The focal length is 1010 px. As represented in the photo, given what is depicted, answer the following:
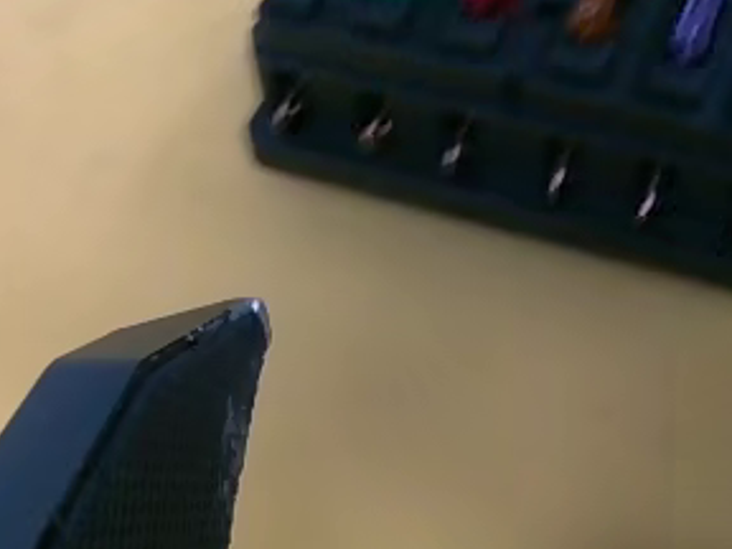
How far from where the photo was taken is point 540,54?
0.518 feet

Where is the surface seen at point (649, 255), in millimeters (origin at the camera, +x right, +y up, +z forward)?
(46, 3, 162)

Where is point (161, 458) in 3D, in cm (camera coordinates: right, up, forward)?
(-1.5, -1.4, 7.7)

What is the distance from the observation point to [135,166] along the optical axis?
18.7cm

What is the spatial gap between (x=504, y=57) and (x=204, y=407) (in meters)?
0.09

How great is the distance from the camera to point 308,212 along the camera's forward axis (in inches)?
7.11

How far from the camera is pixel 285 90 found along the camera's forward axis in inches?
6.89

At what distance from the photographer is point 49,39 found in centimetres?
20.3

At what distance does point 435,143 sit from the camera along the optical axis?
0.17m

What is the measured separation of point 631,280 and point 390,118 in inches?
1.93

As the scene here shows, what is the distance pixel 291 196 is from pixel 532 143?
4.5 cm

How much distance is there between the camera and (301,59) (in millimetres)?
168

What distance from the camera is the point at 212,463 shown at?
0.09m

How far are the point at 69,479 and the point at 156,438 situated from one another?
0.034 feet

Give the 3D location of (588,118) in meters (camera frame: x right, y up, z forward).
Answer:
(0.035, 0.025, 0.155)

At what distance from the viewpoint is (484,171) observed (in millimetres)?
170
